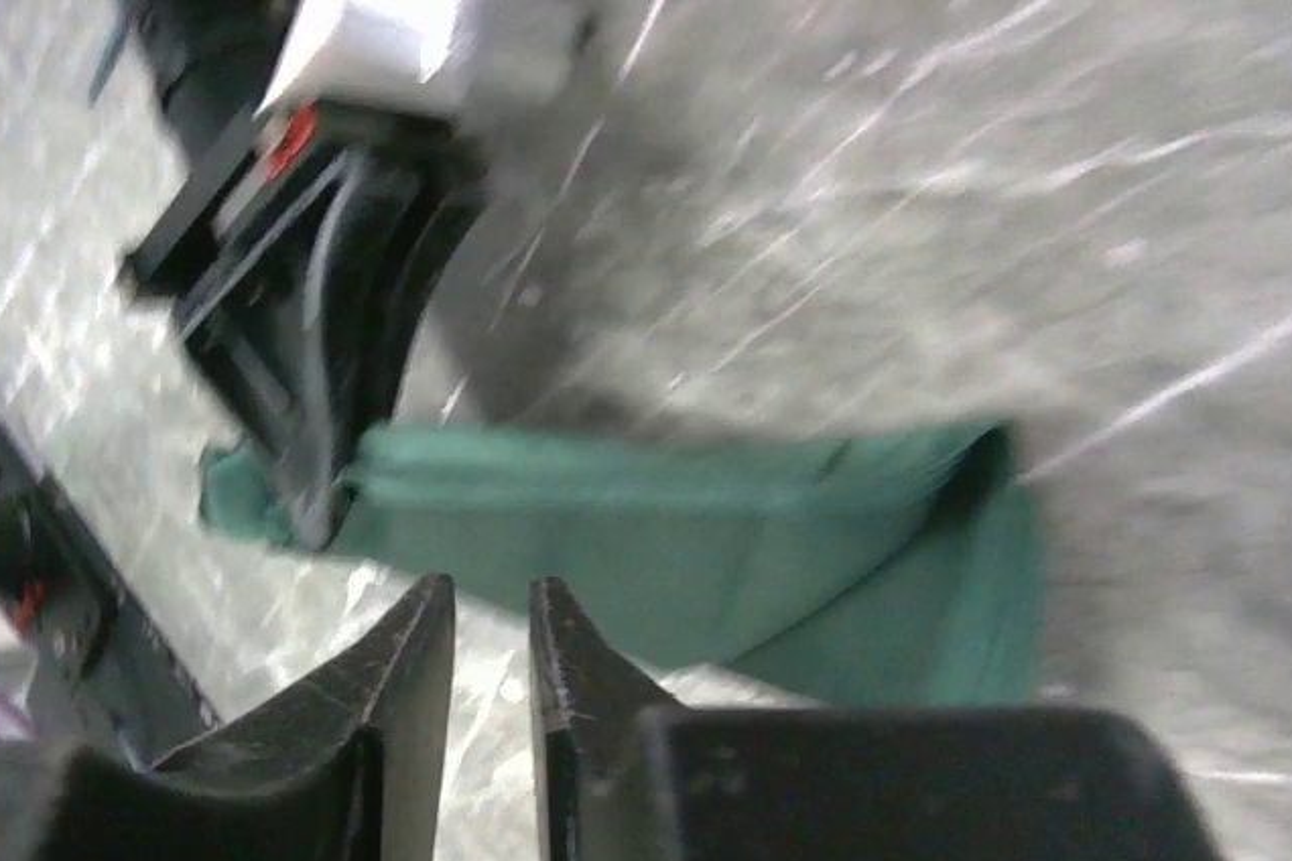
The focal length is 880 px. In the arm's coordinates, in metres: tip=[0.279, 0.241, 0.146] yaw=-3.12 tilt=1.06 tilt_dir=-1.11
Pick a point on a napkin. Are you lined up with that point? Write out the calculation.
Napkin: at (705, 539)
Going straight down, the gripper lands at: (776, 563)
Error right in the picture ≈ -0.019 m
Error up in the picture ≈ 0.006 m
Picture right, in the arm's axes = (cos(yaw), sin(yaw)) = (cos(-3.12), sin(-3.12)) = (-1.000, -0.022)
Picture up, in the arm's axes = (-sin(yaw), cos(yaw)) = (0.022, -1.000)
Move = error right · picture right + error up · picture up = -0.019 · (-1.000, -0.022) + 0.006 · (0.022, -1.000) = (0.019, -0.006) m
Goal = tip + move = (0.279, 0.241) + (0.019, -0.006) = (0.298, 0.235) m
Distance to move = √(0.019² + (-0.006)²) = 0.01992 m
Lined up (within 0.02 m)? 0.01992 < 0.02, so yes
